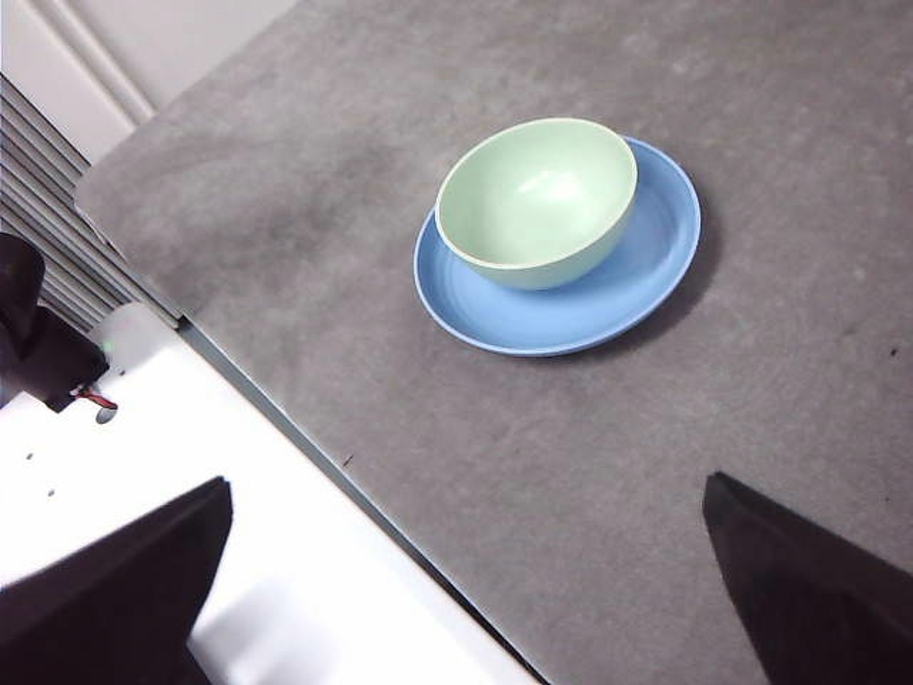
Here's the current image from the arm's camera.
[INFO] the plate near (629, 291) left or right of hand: right
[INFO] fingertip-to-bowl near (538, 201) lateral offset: right 5.2 cm
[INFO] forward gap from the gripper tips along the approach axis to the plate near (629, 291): 30.0 cm
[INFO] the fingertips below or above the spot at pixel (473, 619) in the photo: above
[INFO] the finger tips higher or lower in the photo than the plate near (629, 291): lower
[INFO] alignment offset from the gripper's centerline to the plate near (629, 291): right 10.6 cm, down 5.1 cm
